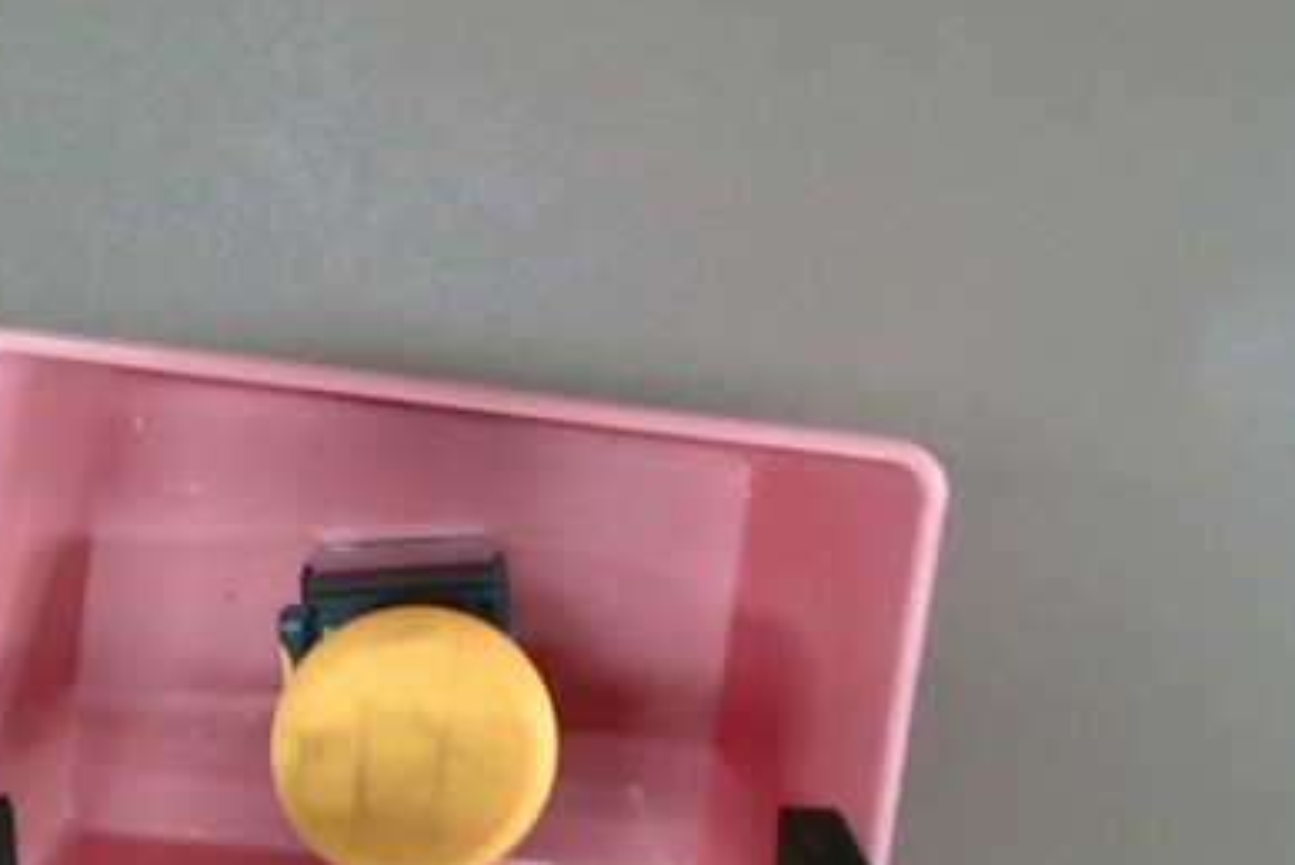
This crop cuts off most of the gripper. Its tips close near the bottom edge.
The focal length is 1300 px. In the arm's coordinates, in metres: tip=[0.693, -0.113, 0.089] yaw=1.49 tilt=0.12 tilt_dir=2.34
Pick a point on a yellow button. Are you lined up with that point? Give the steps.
Yellow button: pixel (412, 746)
Spot straight below the gripper: (405, 814)
Offset right in the image ~ 0.001 m
Offset up in the image ~ 0.009 m
Image right, in the arm's axes = (cos(yaw), sin(yaw)) = (cos(1.49), sin(1.49)) = (0.081, 0.997)
Image up, in the arm's axes = (-sin(yaw), cos(yaw)) = (-0.997, 0.081)
Move = offset right * image right + offset up * image up = 0.001 * (0.081, 0.997) + 0.009 * (-0.997, 0.081) = (-0.009, 0.002) m
New position = tip + move = (0.693, -0.113) + (-0.009, 0.002) = (0.684, -0.111) m
Distance to move = sqrt((-0.009)**2 + 0.002**2) = 0.009 m
Lined up (within 0.02 m)? 0.009 < 0.02, so yes
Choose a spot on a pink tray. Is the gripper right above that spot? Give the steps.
Pink tray: pixel (719, 572)
Spot straight below the gripper: (405, 814)
Offset right in the image ~ 0.064 m
Offset up in the image ~ 0.016 m
Image right, in the arm's axes = (cos(yaw), sin(yaw)) = (cos(1.49), sin(1.49)) = (0.081, 0.997)
Image up, in the arm's axes = (-sin(yaw), cos(yaw)) = (-0.997, 0.081)
Move = offset right * image right + offset up * image up = 0.064 * (0.081, 0.997) + 0.016 * (-0.997, 0.081) = (-0.011, 0.065) m
New position = tip + move = (0.693, -0.113) + (-0.011, 0.065) = (0.682, -0.048) m
Distance to move = sqrt((-0.011)**2 + 0.065**2) = 0.066 m
Lined up (within 0.02 m)? 0.066 >= 0.02, so no
